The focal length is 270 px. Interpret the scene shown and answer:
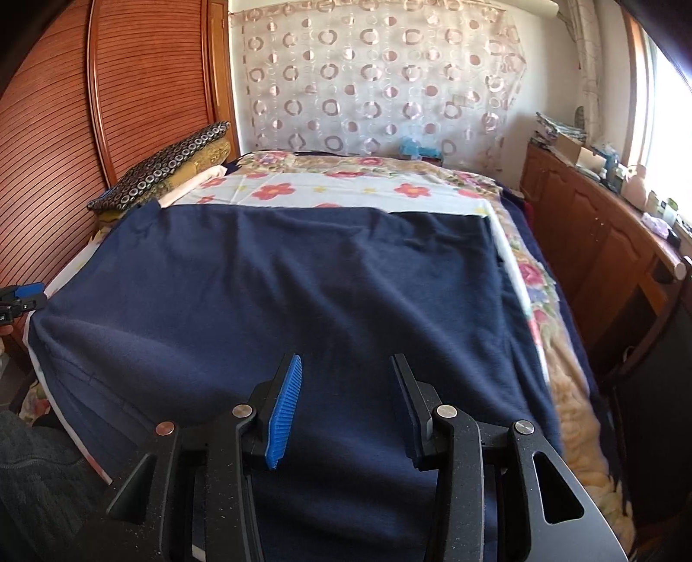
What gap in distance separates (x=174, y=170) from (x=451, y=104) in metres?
1.91

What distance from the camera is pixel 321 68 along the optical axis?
147.1 centimetres

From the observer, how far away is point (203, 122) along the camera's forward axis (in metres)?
1.03

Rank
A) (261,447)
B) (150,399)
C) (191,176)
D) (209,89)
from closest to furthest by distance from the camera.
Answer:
(261,447) < (150,399) < (191,176) < (209,89)

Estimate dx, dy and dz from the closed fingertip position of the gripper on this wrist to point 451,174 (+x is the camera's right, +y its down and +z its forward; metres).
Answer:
(0.547, -0.663, 1.088)

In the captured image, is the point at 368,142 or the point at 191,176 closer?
the point at 191,176

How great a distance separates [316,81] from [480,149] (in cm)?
134.5

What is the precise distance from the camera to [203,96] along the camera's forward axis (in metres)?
0.94

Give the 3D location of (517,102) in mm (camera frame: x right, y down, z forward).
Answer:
(1259, -1408, 1267)

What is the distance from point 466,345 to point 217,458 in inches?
5.28

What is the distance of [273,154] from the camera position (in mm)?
1387

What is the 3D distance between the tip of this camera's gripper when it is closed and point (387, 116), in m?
2.08

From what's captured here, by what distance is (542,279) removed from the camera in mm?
604

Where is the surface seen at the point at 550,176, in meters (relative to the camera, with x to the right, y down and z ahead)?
(1.303, -0.754, 1.208)

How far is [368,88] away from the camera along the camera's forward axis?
1.53 m

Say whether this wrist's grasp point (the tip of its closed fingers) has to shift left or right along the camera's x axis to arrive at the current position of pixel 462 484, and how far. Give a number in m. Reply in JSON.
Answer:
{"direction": "right", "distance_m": 0.026}

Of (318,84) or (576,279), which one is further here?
(318,84)

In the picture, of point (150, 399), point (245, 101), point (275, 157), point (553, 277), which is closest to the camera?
point (150, 399)

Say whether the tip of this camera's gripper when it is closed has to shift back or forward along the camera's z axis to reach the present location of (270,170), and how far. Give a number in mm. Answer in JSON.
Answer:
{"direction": "forward", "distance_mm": 1099}

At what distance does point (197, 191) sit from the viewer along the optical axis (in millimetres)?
417

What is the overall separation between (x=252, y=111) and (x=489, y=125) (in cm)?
190.7

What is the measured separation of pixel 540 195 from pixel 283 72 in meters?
2.10

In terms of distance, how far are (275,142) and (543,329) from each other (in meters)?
2.29

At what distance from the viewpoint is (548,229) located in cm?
128.7

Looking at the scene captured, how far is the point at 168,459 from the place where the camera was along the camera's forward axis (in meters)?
0.05

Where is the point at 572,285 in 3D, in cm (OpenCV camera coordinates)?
(116.5, -4.9, 101.1)
